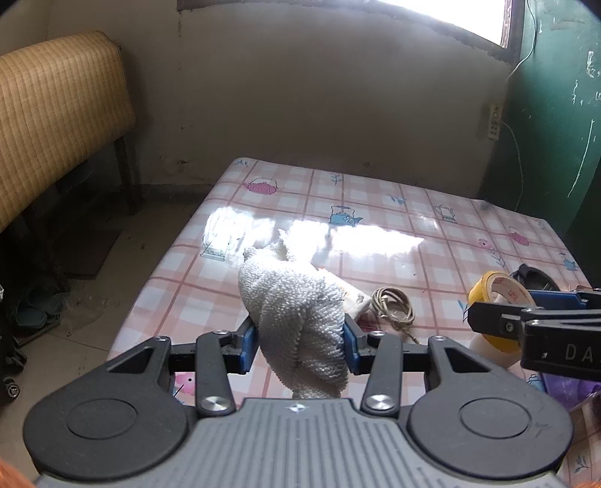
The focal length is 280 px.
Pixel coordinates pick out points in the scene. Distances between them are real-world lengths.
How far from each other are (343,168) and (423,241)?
77.8cm

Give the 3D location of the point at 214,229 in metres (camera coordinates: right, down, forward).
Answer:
(-0.128, -0.039, 0.404)

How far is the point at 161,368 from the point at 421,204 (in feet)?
1.835

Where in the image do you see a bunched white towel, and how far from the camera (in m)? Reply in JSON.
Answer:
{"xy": [297, 312], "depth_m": 0.117}

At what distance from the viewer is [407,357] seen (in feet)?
0.305

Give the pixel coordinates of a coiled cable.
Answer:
[394,310]

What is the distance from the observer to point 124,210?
1098 mm

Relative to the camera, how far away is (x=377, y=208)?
498 mm

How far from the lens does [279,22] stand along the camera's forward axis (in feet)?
2.419

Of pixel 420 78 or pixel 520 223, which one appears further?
pixel 420 78

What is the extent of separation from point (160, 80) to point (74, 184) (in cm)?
52.7

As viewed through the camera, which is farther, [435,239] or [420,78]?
[420,78]

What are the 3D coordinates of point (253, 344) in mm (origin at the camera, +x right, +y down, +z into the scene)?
(-21, 40, 120)

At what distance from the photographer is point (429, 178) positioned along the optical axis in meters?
1.153

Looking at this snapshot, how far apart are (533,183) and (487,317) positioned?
1.080 meters

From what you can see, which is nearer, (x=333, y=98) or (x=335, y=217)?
(x=335, y=217)

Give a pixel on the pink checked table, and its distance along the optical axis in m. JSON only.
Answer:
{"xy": [376, 210], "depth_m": 0.494}

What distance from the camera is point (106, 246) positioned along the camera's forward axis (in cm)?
91.7

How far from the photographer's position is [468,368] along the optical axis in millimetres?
75

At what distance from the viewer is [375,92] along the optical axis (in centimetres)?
91.2
